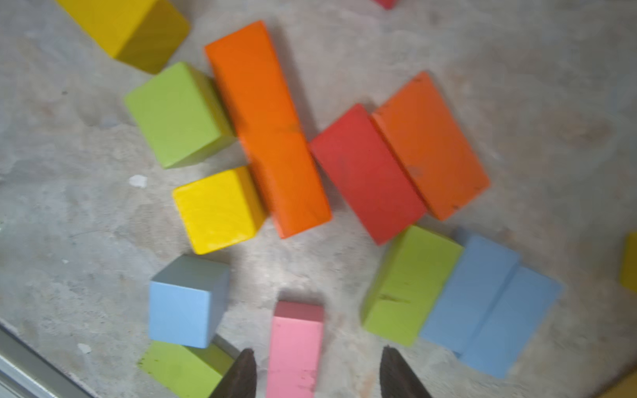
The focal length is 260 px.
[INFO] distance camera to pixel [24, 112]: 5.6 inches
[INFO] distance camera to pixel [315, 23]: 5.1 inches
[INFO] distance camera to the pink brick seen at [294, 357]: 5.8 inches
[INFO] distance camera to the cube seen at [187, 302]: 4.9 inches
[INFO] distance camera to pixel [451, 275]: 5.4 inches
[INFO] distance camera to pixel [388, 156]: 5.0 inches
